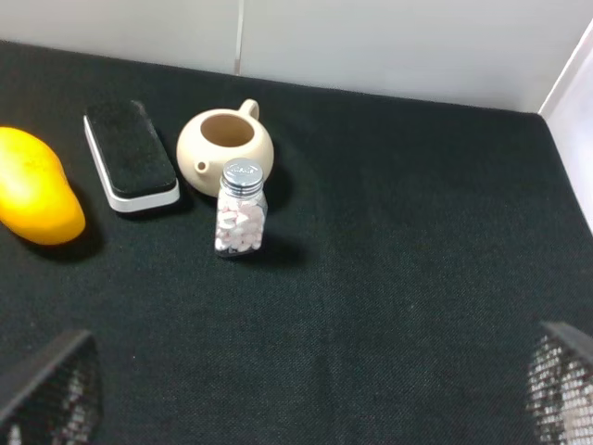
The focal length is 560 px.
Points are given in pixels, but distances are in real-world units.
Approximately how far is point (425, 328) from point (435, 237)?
0.105 meters

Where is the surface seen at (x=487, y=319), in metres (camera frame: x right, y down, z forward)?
(0.160, 0.081, 0.480)

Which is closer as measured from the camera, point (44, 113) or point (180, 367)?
point (180, 367)

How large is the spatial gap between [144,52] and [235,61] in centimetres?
10.4

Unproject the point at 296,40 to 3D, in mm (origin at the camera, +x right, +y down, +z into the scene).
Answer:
(-3, -208, 644)

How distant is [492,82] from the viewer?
696mm

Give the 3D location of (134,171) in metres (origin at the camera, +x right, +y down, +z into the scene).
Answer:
(-0.141, -0.045, 0.489)

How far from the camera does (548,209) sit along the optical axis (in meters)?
0.591

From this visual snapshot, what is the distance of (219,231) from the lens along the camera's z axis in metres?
0.459

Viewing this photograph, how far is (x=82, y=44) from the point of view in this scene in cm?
63.9

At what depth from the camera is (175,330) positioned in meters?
0.422

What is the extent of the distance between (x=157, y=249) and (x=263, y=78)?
0.971 ft

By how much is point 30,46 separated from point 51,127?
0.141 m

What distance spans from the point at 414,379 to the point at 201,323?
16.7 cm

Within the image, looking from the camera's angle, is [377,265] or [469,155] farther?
[469,155]

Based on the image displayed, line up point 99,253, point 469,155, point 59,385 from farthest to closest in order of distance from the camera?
point 469,155, point 99,253, point 59,385

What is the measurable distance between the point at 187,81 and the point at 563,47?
0.436 metres

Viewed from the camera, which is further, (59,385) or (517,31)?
(517,31)

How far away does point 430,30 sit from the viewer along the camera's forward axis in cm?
64.2

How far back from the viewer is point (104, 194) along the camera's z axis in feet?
1.639

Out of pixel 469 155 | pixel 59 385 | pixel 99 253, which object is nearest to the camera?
pixel 59 385

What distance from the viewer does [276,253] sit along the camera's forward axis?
0.488 metres

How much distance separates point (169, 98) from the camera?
606mm
